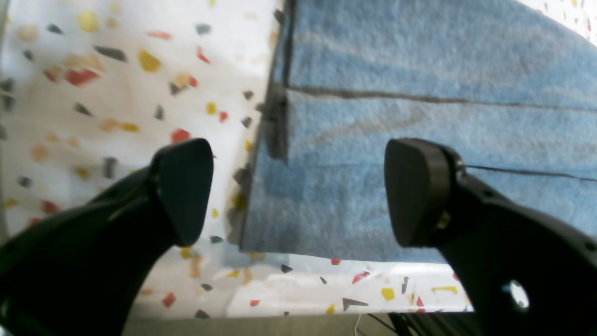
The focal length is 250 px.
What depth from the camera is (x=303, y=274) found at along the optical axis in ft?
0.699

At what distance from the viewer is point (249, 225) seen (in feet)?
0.641

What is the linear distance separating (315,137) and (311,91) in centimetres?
3.5

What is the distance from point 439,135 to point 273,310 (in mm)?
201

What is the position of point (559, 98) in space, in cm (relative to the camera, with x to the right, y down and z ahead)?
(23.7, -6.7, 23.0)

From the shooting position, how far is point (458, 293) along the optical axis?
24.5 cm

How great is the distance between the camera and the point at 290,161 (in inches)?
7.13

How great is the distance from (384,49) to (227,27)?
0.113 meters

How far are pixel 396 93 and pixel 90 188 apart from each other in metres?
0.233

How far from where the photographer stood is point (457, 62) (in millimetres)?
203

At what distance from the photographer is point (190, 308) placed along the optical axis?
0.193m

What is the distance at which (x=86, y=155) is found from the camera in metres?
0.167

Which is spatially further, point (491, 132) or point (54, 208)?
point (491, 132)

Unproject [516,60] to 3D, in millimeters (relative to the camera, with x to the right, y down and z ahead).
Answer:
(182, -94, 213)

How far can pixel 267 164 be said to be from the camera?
190 millimetres

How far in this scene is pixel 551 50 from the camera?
0.218m

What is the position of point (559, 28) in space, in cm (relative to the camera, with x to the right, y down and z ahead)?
(22.3, -12.4, 21.5)

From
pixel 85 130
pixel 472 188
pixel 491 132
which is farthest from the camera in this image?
pixel 491 132

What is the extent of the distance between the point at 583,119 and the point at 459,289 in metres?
0.204

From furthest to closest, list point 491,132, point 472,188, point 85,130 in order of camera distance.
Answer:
1. point 491,132
2. point 85,130
3. point 472,188

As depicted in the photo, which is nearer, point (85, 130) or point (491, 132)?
point (85, 130)

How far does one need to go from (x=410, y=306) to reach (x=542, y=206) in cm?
16.6
